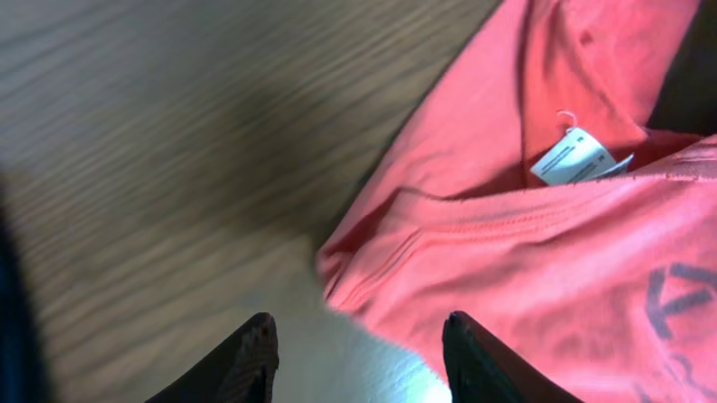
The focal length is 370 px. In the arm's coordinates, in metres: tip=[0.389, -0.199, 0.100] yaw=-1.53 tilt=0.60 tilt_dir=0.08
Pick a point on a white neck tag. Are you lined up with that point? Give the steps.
White neck tag: pixel (578, 161)
Spot straight below the gripper: (363, 292)
Error right in the image ~ 0.110 m
Error up in the image ~ 0.069 m
Image right, in the arm's axes = (cos(yaw), sin(yaw)) = (cos(-1.53), sin(-1.53)) = (0.041, -0.999)
Image up, in the arm's axes = (-sin(yaw), cos(yaw)) = (0.999, 0.041)
Move = error right * image right + error up * image up = 0.110 * (0.041, -0.999) + 0.069 * (0.999, 0.041) = (0.073, -0.107) m
New position = tip + move = (0.389, -0.199) + (0.073, -0.107) = (0.462, -0.306) m
Length of the move = sqrt(0.073**2 + (-0.107)**2) = 0.130 m
Lined up (within 0.02 m)? 0.130 >= 0.02, so no
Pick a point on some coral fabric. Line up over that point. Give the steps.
Coral fabric: pixel (576, 263)
Spot straight below the gripper: (363, 292)
Error right in the image ~ 0.106 m
Error up in the image ~ 0.017 m
Image right, in the arm's axes = (cos(yaw), sin(yaw)) = (cos(-1.53), sin(-1.53)) = (0.041, -0.999)
Image up, in the arm's axes = (-sin(yaw), cos(yaw)) = (0.999, 0.041)
Move = error right * image right + error up * image up = 0.106 * (0.041, -0.999) + 0.017 * (0.999, 0.041) = (0.021, -0.105) m
New position = tip + move = (0.389, -0.199) + (0.021, -0.105) = (0.410, -0.304) m
Length of the move = sqrt(0.021**2 + (-0.105)**2) = 0.107 m
Already lined up (within 0.02 m)? 0.107 >= 0.02, so no
